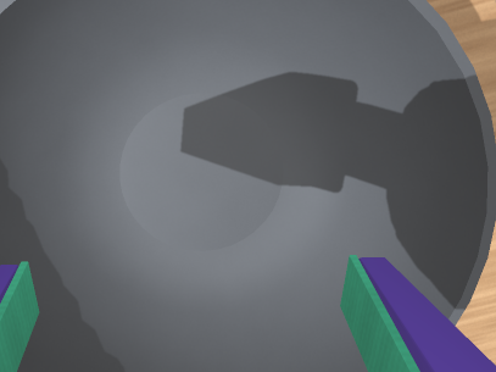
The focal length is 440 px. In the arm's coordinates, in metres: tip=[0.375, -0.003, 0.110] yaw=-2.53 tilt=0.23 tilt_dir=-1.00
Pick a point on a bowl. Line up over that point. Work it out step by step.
Bowl: pixel (206, 176)
Where the gripper would land: (185, 177)
Gap right in the image ≈ 0.009 m
Gap up in the image ≈ 0.000 m
Image right, in the arm's axes = (cos(yaw), sin(yaw)) = (cos(-2.53), sin(-2.53)) = (-0.819, -0.574)
Image up, in the arm's axes = (-sin(yaw), cos(yaw)) = (0.574, -0.819)
Move = gap right * image right + gap up * image up = 0.009 * (-0.819, -0.574) + 0.000 * (0.574, -0.819) = (-0.007, -0.005) m
New position = tip + move = (0.375, -0.003) + (-0.007, -0.005) = (0.368, -0.008) m
Length of the move = sqrt((-0.007)^2 + (-0.005)^2) = 0.009 m
Lined up before moving (within 0.02 m)? 0.009 < 0.02, so yes
